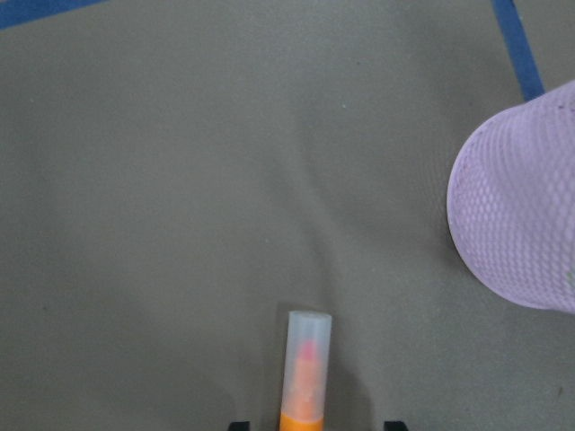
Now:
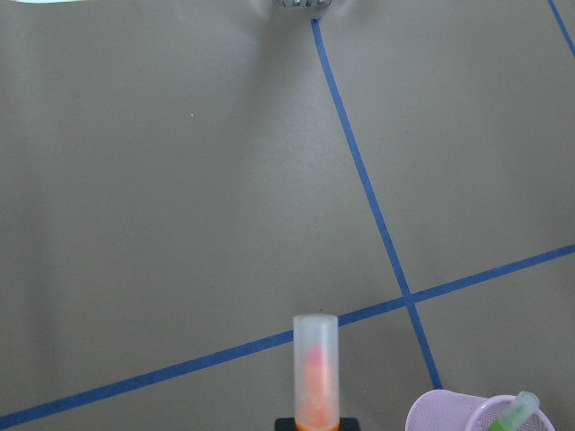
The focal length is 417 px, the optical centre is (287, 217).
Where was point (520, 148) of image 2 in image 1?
out of view
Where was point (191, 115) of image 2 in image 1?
out of view
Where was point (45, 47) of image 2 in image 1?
out of view
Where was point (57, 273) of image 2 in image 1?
out of view
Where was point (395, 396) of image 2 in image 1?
[426, 120]
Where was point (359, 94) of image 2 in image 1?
out of view
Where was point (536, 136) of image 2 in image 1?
out of view
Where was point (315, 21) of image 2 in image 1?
out of view
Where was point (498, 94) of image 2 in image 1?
out of view
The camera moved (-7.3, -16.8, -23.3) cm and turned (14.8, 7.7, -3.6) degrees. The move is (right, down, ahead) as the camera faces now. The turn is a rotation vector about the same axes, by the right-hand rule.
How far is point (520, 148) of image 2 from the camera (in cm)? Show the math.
In image 1: out of view, so can't triangulate
Depth ≈ 53.5 cm
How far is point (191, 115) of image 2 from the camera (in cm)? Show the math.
In image 1: out of view, so can't triangulate
Depth ≈ 44.6 cm
